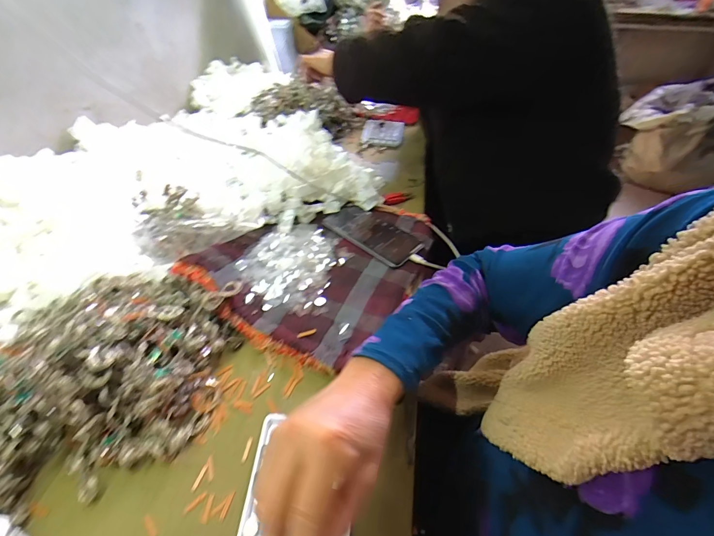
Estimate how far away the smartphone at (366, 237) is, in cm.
58.3
